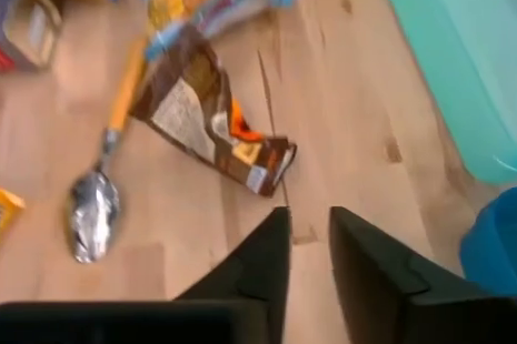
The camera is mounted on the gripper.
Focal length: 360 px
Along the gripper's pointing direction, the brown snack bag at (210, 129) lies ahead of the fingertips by 13 cm.
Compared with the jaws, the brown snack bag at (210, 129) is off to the left.
